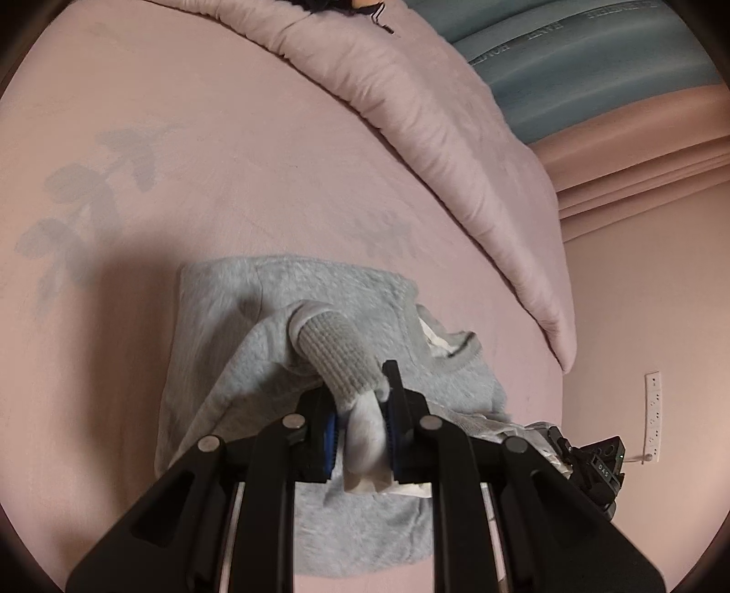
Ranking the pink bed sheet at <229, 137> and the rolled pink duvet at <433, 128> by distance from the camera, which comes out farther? the rolled pink duvet
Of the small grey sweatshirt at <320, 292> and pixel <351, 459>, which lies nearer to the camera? pixel <351, 459>
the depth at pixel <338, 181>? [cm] about 24.8 centimeters
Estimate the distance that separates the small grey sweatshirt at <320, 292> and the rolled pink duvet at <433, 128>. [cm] about 25.2 centimeters
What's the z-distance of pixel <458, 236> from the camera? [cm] about 38.9 centimeters
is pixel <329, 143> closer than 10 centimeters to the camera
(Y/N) N
